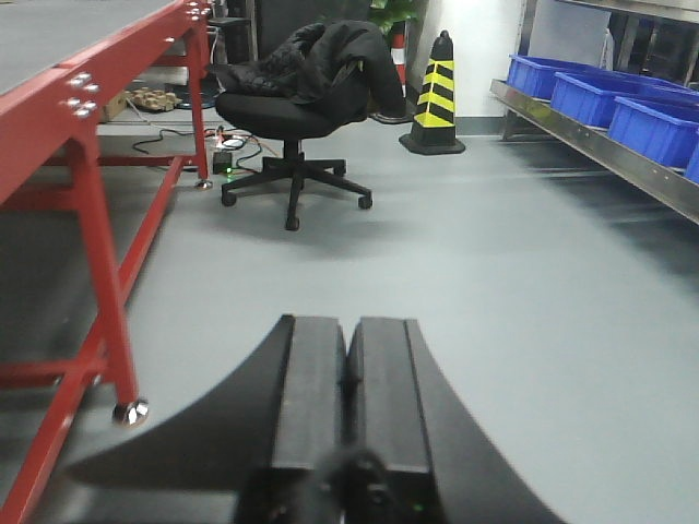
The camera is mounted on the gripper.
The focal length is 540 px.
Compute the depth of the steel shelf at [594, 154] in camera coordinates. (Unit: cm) 219.1 centimetres.
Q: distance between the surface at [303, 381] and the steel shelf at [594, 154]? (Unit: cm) 236.6 centimetres or so.
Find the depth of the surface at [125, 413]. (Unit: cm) The camera is 122.3 centimetres from the surface at [125, 413].
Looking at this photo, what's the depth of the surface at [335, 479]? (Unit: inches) It's about 3.2 inches away.
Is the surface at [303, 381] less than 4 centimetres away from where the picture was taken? No.
